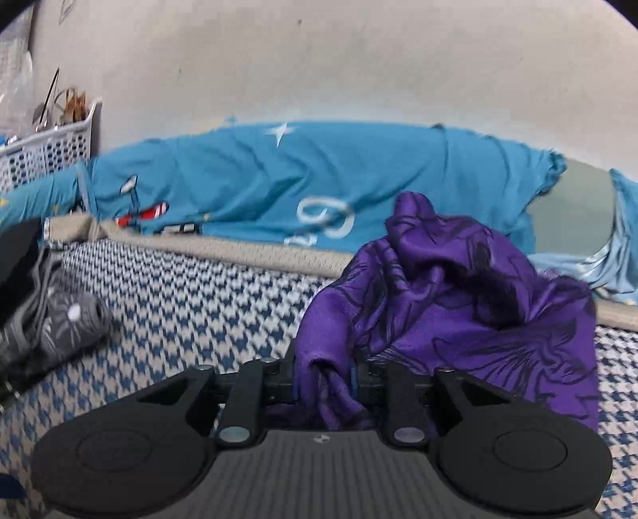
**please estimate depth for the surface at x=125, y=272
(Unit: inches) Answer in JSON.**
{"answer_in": 14.0}

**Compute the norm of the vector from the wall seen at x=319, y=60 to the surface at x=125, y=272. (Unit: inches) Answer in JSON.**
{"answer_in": 16.5}

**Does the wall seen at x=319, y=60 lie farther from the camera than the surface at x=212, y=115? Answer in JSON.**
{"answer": false}

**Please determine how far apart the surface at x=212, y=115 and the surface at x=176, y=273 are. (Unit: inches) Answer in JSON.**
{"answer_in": 12.2}

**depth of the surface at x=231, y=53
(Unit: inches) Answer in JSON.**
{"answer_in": 15.6}

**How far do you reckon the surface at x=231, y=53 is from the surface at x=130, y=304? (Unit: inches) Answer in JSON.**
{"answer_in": 17.3}

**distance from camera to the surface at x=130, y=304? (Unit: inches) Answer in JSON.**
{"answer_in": 11.4}

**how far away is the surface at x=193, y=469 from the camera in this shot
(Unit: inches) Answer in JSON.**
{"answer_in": 1.7}

